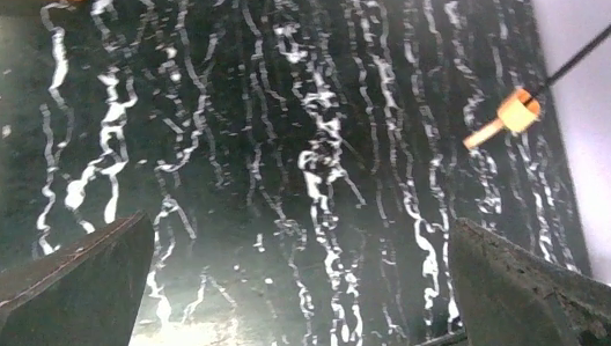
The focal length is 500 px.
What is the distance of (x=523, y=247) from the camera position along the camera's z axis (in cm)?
69.3

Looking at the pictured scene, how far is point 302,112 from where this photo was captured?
1.658 feet

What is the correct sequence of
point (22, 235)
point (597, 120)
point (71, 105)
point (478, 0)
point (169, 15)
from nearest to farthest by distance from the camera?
1. point (22, 235)
2. point (71, 105)
3. point (169, 15)
4. point (478, 0)
5. point (597, 120)

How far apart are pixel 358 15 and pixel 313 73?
112 millimetres

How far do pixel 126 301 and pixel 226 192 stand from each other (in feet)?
1.050

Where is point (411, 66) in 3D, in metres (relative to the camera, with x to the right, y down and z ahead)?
(0.132, -0.133, 0.620)

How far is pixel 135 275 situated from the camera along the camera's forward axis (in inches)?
5.13

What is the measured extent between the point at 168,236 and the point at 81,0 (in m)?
0.202

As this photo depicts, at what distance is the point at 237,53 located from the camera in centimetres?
47.2

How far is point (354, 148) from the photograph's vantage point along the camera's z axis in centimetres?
54.0

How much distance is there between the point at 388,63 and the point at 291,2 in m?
0.144

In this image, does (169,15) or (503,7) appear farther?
(503,7)

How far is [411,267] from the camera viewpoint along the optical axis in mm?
558

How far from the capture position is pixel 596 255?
81.1 cm

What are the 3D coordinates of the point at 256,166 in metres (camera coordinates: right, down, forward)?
(-0.045, -0.007, 0.462)

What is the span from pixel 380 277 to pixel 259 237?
0.494 feet

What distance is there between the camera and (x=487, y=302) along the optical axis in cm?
10.8

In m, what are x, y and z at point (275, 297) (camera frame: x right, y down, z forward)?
(-0.026, 0.111, 0.451)

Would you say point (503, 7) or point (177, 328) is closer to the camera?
point (177, 328)

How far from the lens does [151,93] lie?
1.359 ft

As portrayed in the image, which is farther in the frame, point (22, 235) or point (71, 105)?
point (71, 105)

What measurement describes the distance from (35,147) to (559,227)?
2.336ft

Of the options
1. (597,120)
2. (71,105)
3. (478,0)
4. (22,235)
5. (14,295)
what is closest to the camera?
(14,295)
